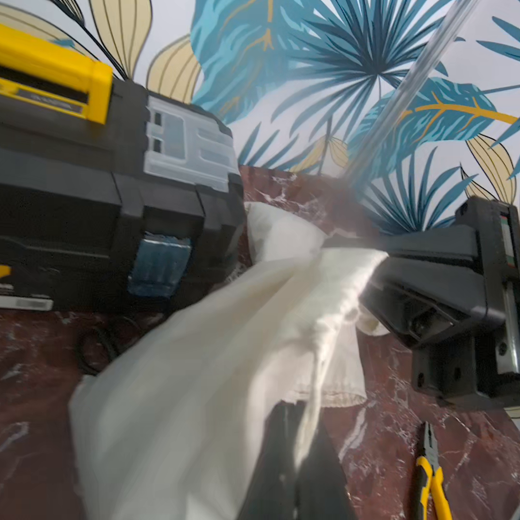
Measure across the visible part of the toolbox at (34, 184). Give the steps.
True size ≈ 23.4 cm
Edge pixels: (30, 309), (39, 39)
Apparent size = √((39 - 30)² + (309 - 39)²) = 270 px
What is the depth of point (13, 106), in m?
0.265
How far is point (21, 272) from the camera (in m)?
0.289
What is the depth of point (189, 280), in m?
0.349
